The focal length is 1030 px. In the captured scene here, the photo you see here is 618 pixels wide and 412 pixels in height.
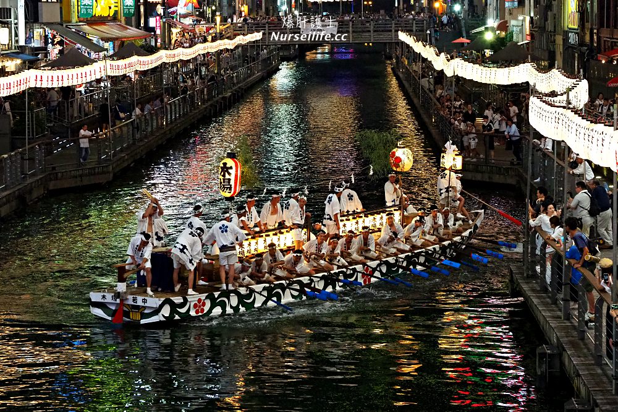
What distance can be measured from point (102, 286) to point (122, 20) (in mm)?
48305

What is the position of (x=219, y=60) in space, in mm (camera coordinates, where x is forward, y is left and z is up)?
(75062, 6517, 10621)

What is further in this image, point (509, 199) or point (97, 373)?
point (509, 199)

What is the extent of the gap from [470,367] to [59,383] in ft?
26.1

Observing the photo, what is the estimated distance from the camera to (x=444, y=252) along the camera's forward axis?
27594mm

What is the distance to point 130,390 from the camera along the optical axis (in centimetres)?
1916

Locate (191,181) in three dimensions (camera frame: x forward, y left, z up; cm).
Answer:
(3991, 457, 95)

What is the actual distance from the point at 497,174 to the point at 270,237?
14.5 metres

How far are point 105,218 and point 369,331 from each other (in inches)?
545

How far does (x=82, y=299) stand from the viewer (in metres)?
24.6

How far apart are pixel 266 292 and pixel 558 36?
41621mm

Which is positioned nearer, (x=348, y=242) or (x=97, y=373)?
(x=97, y=373)

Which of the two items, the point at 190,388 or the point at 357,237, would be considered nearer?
the point at 190,388

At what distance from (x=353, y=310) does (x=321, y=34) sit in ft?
189

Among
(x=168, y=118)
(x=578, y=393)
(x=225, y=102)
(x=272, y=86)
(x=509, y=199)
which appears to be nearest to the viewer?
(x=578, y=393)

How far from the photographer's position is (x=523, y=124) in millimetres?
41188

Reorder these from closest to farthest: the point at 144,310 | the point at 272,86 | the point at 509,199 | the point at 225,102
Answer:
the point at 144,310, the point at 509,199, the point at 225,102, the point at 272,86

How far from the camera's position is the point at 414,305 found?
79.8ft

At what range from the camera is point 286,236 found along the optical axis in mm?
26203

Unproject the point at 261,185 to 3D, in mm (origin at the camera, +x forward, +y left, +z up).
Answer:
(39156, 1823, 788)

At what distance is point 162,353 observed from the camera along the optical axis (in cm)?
2094

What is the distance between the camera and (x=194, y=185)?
1534 inches

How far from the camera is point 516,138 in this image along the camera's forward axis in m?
38.2
